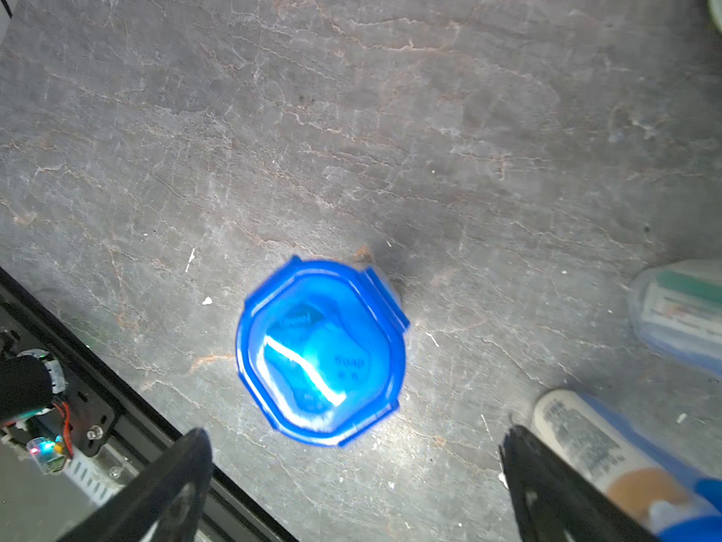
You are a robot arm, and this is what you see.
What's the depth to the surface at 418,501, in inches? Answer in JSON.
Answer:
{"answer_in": 12}
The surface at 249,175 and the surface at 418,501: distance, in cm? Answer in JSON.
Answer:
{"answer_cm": 34}
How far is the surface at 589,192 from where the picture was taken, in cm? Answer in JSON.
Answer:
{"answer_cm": 25}
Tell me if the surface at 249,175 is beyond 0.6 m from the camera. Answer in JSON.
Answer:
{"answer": false}
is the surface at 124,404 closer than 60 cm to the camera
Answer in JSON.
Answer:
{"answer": true}
